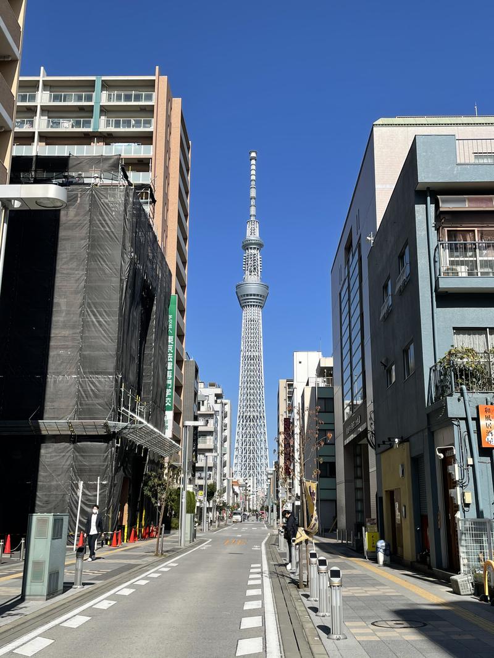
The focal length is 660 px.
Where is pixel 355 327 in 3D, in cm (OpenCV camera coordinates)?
(676, -8, 4097)

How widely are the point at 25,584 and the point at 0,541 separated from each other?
1157cm

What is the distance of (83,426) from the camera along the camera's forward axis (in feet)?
106

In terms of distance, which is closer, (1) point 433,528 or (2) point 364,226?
(1) point 433,528

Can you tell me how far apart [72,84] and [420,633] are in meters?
61.7

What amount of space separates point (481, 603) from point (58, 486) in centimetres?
2309

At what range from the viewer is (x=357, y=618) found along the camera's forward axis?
11539 millimetres

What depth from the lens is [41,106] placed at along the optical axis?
61.1 m

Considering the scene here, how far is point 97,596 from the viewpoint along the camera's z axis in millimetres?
13984

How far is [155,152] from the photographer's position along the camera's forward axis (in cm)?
6056

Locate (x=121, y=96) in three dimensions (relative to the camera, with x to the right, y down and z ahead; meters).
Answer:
(-11.68, -21.75, 61.72)

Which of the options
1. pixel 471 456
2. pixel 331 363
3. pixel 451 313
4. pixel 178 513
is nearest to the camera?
pixel 471 456

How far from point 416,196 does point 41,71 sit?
167ft

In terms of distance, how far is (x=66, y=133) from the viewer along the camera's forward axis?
197ft

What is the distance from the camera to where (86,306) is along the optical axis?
112 feet

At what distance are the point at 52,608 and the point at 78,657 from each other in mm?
4438

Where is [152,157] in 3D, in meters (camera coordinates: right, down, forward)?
(-8.51, -15.40, 59.28)

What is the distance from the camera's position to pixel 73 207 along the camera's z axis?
35562 mm

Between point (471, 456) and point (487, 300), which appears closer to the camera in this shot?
point (471, 456)

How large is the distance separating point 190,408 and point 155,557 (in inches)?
1382

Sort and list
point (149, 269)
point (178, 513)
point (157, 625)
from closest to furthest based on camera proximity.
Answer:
1. point (157, 625)
2. point (149, 269)
3. point (178, 513)

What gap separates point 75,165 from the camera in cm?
3906

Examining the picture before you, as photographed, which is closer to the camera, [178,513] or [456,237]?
[456,237]
